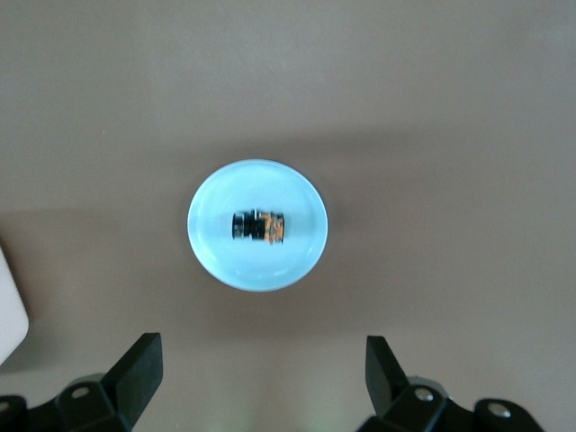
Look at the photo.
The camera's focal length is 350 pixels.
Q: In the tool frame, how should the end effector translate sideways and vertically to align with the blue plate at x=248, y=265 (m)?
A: Go 0.045 m left and 0.047 m down.
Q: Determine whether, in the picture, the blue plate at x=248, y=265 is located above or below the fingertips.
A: In the picture, the blue plate at x=248, y=265 is above the fingertips.
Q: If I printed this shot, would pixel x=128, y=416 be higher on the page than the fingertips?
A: No.
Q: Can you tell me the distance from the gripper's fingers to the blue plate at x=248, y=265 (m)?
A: I'd put it at 0.337 m.
